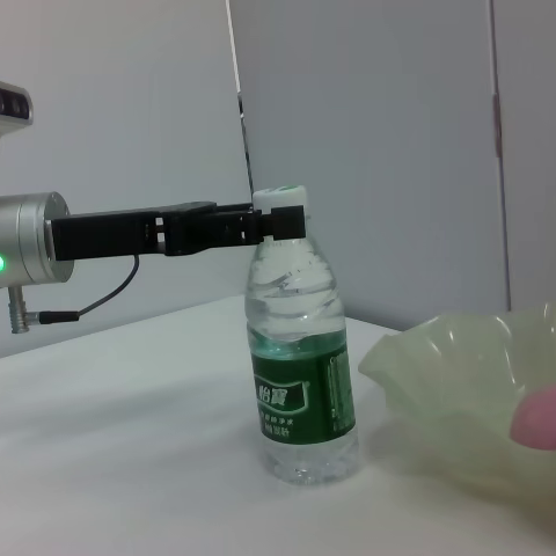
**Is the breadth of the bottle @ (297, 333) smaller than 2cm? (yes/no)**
No

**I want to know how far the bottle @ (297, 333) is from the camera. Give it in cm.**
Approximately 40.4cm.

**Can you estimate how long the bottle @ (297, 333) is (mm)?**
Approximately 147mm.

